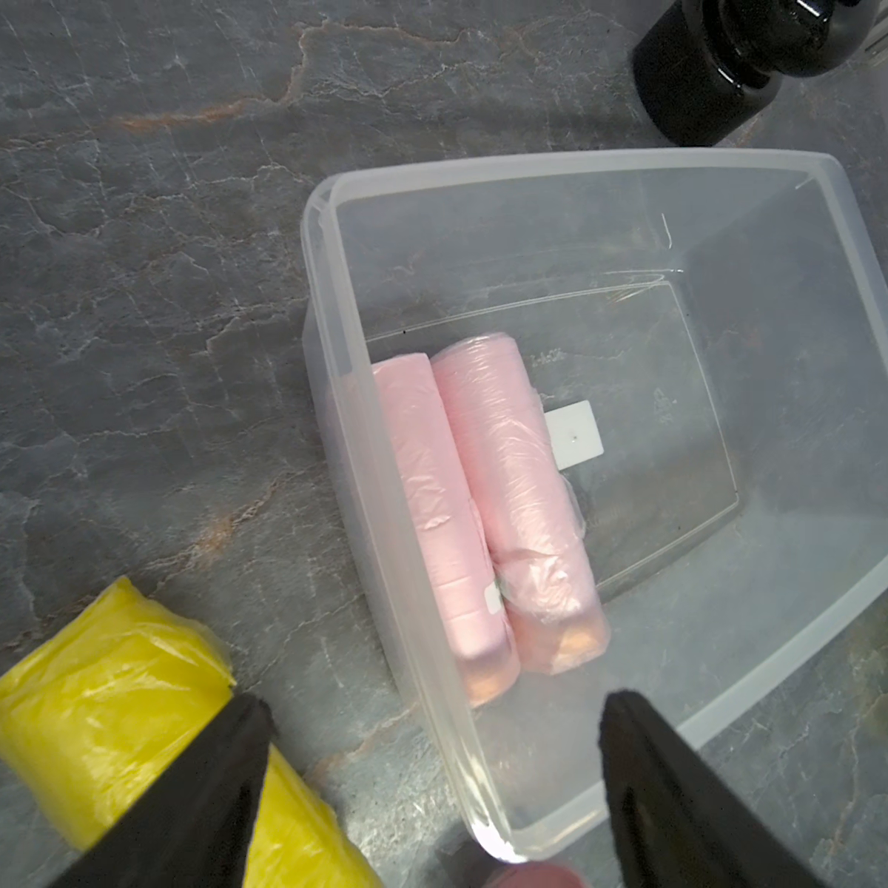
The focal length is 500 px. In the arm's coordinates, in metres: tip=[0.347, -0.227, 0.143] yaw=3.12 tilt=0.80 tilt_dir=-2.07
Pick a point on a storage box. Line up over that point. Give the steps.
Storage box: pixel (680, 282)
Going straight down, the gripper lands at: (297, 632)
Offset right in the picture ≈ 0.241 m
Offset up in the picture ≈ 0.195 m
Picture right, in the arm's axes = (cos(yaw), sin(yaw)) = (cos(3.12), sin(3.12)) = (-1.000, 0.022)
Picture up, in the arm's axes = (-sin(yaw), cos(yaw)) = (-0.022, -1.000)
Move = offset right × picture right + offset up × picture up = 0.241 × (-1.000, 0.022) + 0.195 × (-0.022, -1.000) = (-0.245, -0.190) m
Target = tip + move = (0.347, -0.227) + (-0.245, -0.190) = (0.102, -0.417) m
Length of the move = √((-0.245)² + (-0.190)²) = 0.310 m
Lined up before moving (within 0.02 m)? 0.310 ≥ 0.02, so no
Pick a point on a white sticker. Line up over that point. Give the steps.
White sticker: pixel (576, 442)
Going straight down, the gripper lands at: (297, 632)
Offset right in the picture ≈ 0.149 m
Offset up in the picture ≈ 0.087 m
Picture right, in the arm's axes = (cos(yaw), sin(yaw)) = (cos(3.12), sin(3.12)) = (-1.000, 0.022)
Picture up, in the arm's axes = (-sin(yaw), cos(yaw)) = (-0.022, -1.000)
Move = offset right × picture right + offset up × picture up = 0.149 × (-1.000, 0.022) + 0.087 × (-0.022, -1.000) = (-0.151, -0.084) m
Target = tip + move = (0.347, -0.227) + (-0.151, -0.084) = (0.196, -0.311) m
Length of the move = √((-0.151)² + (-0.084)²) = 0.173 m
Lined up before moving (within 0.02 m)? 0.173 ≥ 0.02, so no
